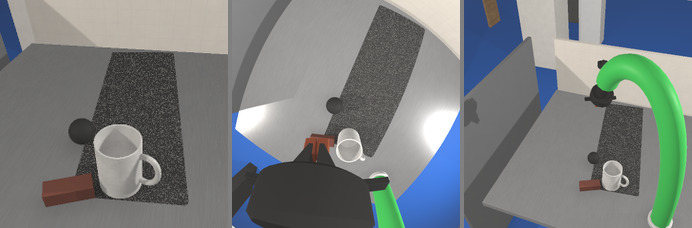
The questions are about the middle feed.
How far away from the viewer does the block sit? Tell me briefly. 47.7 cm, roughly.
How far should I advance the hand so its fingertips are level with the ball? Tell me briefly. About 26.5 cm along the axis.
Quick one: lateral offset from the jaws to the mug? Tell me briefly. Estimate: 7.0 cm right.
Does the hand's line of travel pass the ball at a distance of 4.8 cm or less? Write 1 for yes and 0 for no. 0
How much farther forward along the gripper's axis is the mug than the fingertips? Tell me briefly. 25.3 cm forward.
